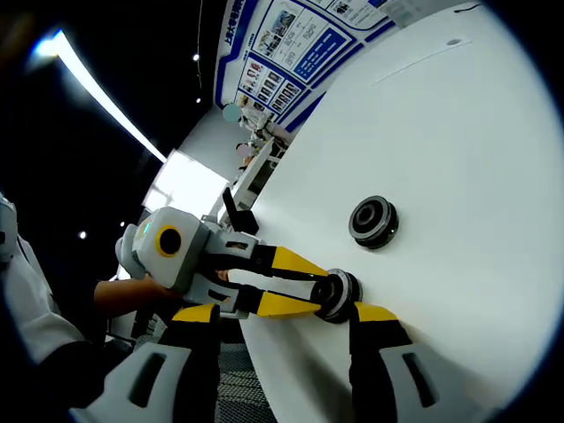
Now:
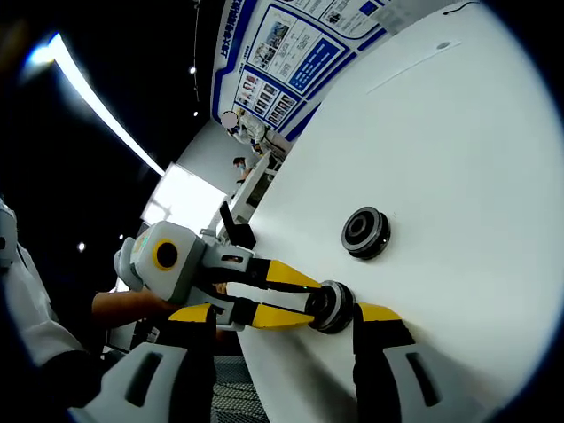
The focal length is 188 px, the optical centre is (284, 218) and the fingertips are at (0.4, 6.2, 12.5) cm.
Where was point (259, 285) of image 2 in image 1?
[264, 273]
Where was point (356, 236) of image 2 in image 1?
[363, 225]
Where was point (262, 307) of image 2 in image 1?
[267, 294]
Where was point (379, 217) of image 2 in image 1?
[387, 207]
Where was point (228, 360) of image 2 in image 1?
[230, 348]
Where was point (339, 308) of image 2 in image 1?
[346, 297]
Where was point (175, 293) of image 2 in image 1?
[177, 281]
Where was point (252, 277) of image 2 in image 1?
[257, 264]
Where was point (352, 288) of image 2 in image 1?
[359, 278]
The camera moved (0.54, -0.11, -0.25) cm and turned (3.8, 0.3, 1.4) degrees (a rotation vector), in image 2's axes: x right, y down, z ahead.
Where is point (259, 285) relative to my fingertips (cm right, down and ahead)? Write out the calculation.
Same point in image 1: (264, 273)
Lens distortion: small
Corrected for the turn = (264, 273) rotated by (-3.8, -0.3, -1.4) degrees = (264, 287)
Shift in x = 264 - 259 = 5 px, too small to triangulate
Estimated depth ~ 16.0 cm
Right of the camera ~ -2.3 cm
Down from the camera ~ 6.1 cm
Offset = (right, down, depth) - fingertips = (-2.3, 6.1, 16.0) - (0.4, 6.2, 12.5) = (-2.7, -0.1, 3.5) cm
Would closing now pinch that exact spot? no
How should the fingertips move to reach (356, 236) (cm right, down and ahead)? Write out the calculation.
Same point in image 1: (363, 225)
Lens distortion: small
Corrected for the turn = (363, 225) rotated by (-3.8, -0.3, -1.4) degrees = (362, 236)
Shift in x = 362 - 356 = 6 px, too small to triangulate
Estimated depth ~ 14.0 cm
Right of the camera ~ 5.6 cm
Down from the camera ~ 1.4 cm
Offset = (right, down, depth) - fingertips = (5.6, 1.4, 14.0) - (0.4, 6.2, 12.5) = (5.2, -4.8, 1.5) cm
Would closing now pinch that exact spot? no
